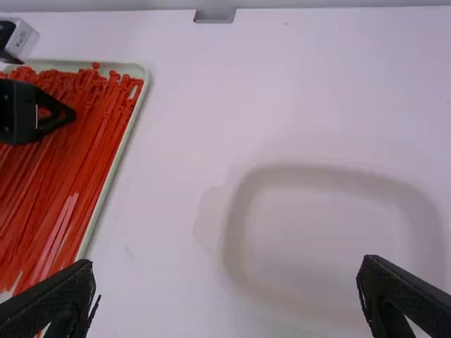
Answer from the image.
I need the approach-axis distance from the fingertips to the small grey bracket. -> 42.7 cm
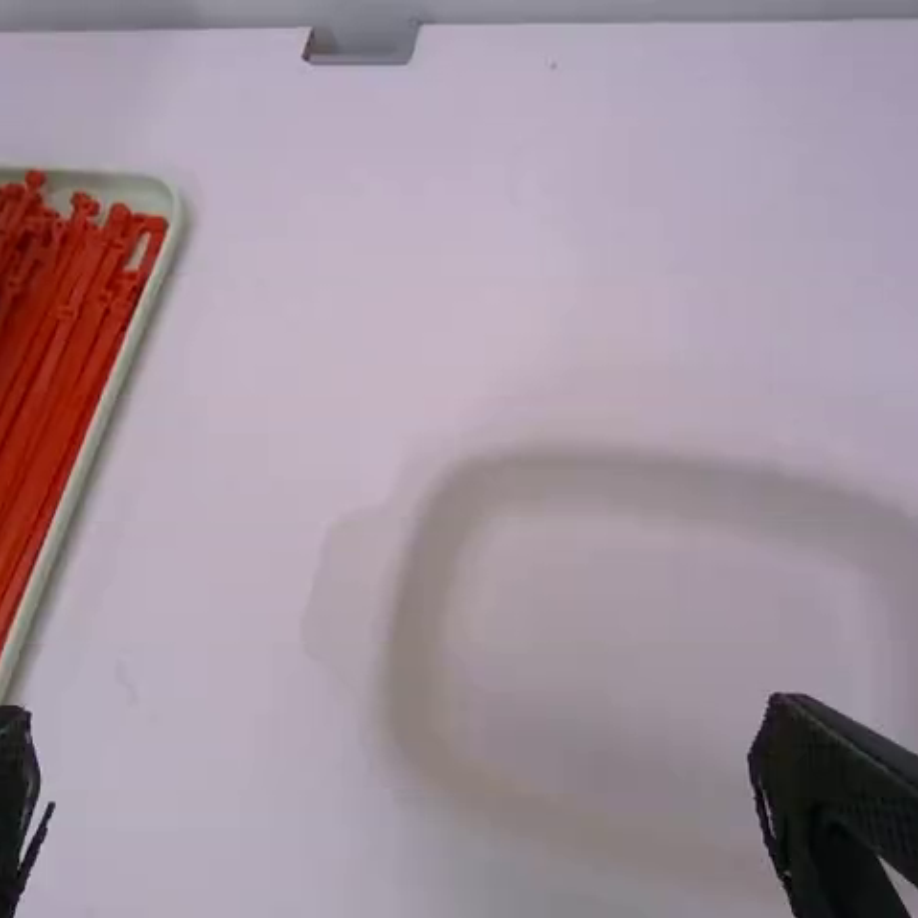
I need the approach-axis distance from the fingertips to the small grey bracket. -> 42.2 cm
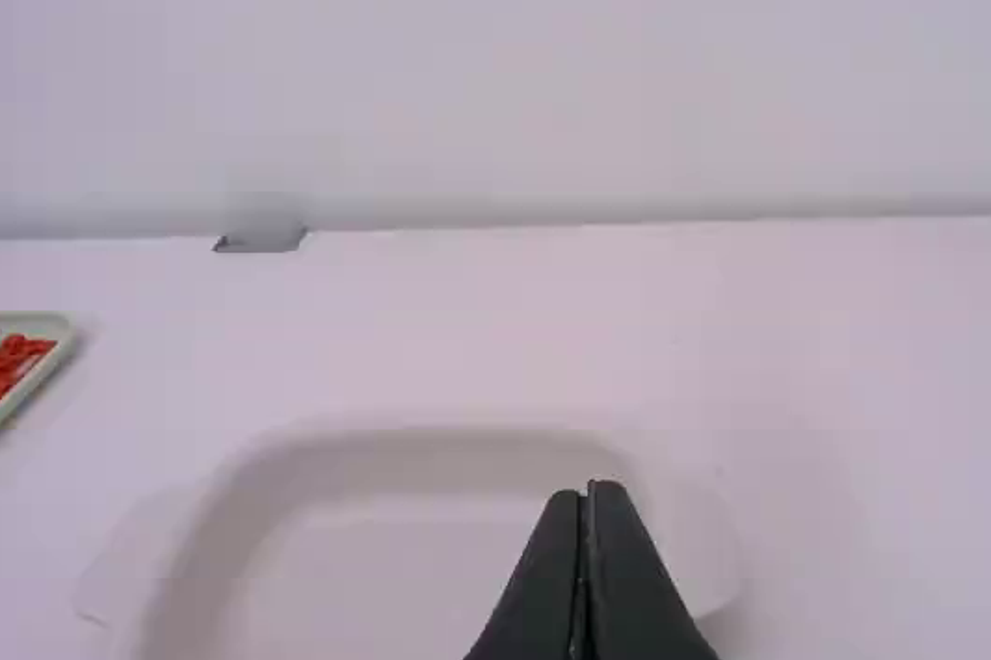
I need the approach-axis distance from the fingertips to the shallow white dish at <341, 566>. -> 15.2 cm
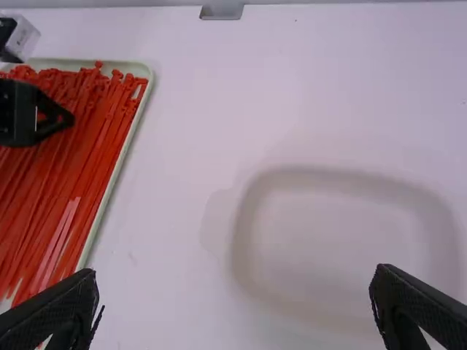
I need the approach-axis distance from the fingertips to the small grey bracket. -> 42.4 cm
